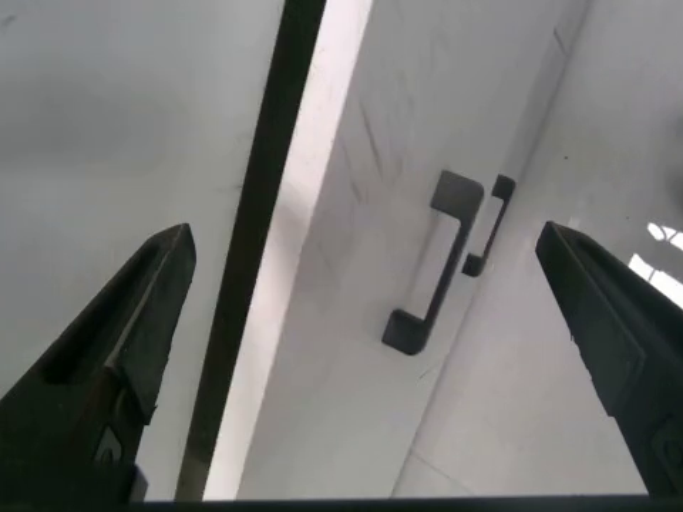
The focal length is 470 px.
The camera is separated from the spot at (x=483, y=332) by sixty-six centimetres.
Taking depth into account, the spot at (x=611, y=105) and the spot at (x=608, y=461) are forty-four centimetres apart.
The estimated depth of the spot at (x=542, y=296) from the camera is sixty-two centimetres.
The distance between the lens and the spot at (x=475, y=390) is sixty-seven centimetres.
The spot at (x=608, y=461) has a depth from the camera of fifty-nine centimetres.
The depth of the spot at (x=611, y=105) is fifty-seven centimetres.
